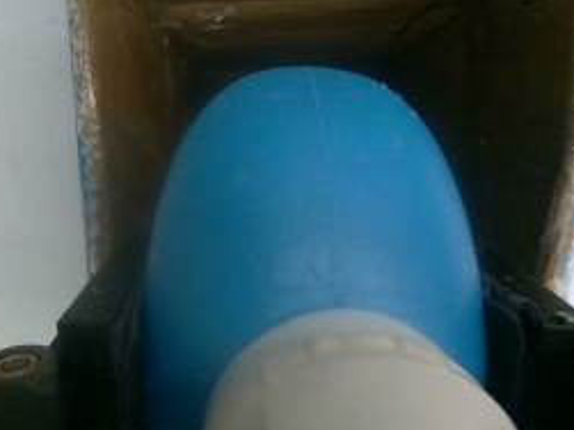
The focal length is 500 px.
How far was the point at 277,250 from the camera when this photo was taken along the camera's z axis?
0.236 feet

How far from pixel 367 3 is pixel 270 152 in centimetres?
9.5

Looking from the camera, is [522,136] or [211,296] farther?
[522,136]

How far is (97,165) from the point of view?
96mm

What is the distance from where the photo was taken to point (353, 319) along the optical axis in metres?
0.064

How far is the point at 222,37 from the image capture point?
17.9cm

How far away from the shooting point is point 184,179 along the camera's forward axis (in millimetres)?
84

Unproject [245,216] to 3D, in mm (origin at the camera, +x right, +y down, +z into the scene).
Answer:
(-6, 0, 75)

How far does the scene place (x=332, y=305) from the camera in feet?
0.227

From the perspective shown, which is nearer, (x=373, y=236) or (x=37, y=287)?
(x=373, y=236)

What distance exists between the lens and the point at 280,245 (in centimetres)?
7.2

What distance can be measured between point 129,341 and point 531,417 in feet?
0.205

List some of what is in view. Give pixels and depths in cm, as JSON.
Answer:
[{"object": "white cap", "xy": [355, 417], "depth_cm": 4.9}, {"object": "box", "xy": [120, 142], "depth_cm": 10.8}, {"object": "blue bottle", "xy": [314, 259], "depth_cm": 7.2}]

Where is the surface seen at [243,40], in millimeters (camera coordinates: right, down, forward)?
(-16, -65, 185)

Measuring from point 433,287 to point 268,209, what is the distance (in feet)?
0.091

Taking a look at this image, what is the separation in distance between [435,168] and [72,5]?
7.4 centimetres

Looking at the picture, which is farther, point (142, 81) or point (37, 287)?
point (37, 287)

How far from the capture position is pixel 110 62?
10.5 cm
